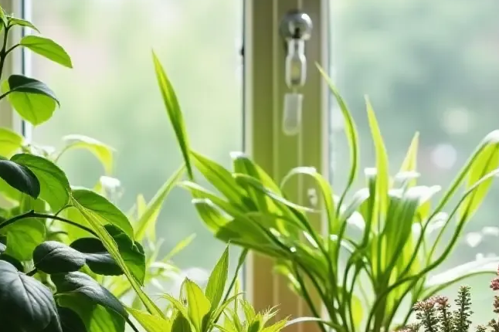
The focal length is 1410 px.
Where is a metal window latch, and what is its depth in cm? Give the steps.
Position in the image: (294, 67)
Opposite edges: (293, 133), (297, 10)
Size in the image = √((297 − 293)² + (133 − 10)²) = 123 px
Physical size ≈ 11.3 cm
Distance = focal length × physical size ÷ size in the image = 1410 × 11.3 ÷ 123 = 129.5 cm
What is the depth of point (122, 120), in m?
1.353
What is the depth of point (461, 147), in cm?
134.5
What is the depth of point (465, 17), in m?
1.344
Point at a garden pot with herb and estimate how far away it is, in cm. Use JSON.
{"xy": [344, 285], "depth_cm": 119.2}
